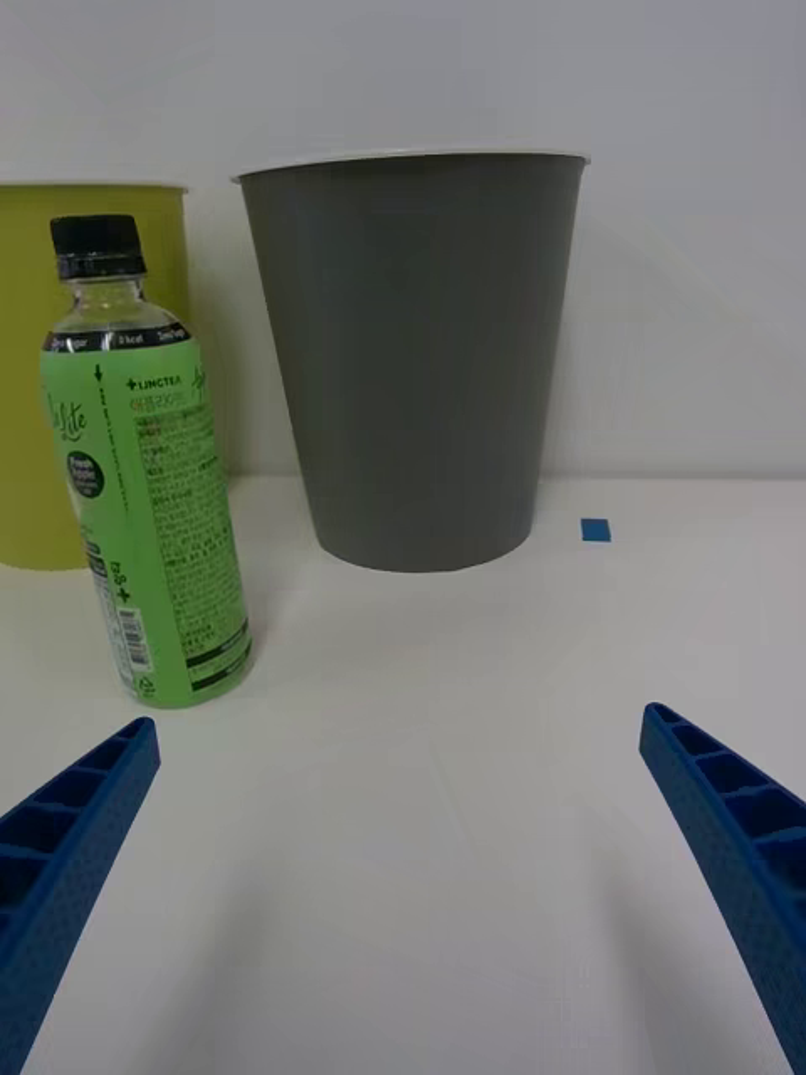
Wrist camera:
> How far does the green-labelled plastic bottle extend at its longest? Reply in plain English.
It's about 206 mm long.
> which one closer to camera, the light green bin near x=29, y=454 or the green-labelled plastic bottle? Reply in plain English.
It's the green-labelled plastic bottle.
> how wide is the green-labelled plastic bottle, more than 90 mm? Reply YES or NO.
NO
